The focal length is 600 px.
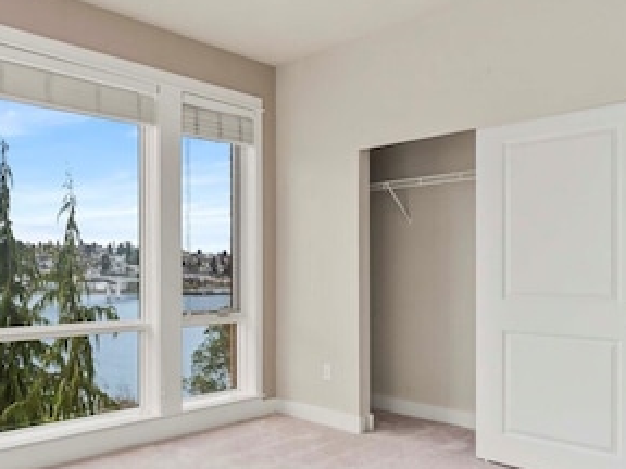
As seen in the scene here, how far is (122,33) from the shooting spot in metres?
3.92

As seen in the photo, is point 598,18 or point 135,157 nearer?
point 598,18

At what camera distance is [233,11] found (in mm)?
3959

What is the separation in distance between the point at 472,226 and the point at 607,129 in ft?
4.41

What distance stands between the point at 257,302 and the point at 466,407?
5.74 ft

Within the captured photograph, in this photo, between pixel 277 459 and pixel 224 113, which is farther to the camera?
pixel 224 113

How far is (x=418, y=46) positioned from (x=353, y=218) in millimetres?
1195

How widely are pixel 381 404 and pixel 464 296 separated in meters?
1.21

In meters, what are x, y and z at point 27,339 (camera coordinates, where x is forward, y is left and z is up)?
(3.43, 1.73, -0.64)

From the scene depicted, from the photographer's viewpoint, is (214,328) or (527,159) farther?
(214,328)

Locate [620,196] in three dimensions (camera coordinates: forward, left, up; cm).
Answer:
(330, -153, 17)

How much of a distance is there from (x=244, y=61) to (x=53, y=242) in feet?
6.85

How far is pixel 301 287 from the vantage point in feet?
15.6

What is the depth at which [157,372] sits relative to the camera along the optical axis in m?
3.96

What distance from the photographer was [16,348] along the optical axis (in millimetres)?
3428

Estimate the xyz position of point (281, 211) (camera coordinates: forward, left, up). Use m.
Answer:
(4.93, 0.28, 0.17)

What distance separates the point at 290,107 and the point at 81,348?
8.13ft

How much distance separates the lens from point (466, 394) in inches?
180

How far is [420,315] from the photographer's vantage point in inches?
192

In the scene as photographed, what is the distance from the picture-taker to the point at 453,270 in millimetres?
4690

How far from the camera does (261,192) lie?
482 cm
